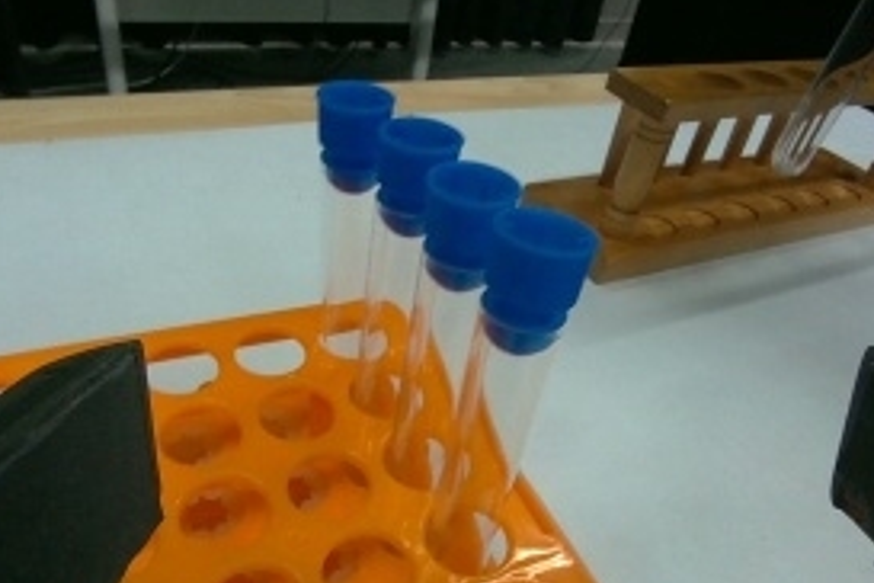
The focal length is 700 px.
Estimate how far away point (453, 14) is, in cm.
234.6
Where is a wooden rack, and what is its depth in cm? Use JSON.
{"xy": [699, 206], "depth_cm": 35.8}
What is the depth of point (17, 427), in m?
0.064
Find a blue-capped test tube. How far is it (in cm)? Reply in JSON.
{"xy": [356, 107], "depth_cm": 14.1}
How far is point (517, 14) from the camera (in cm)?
246.5
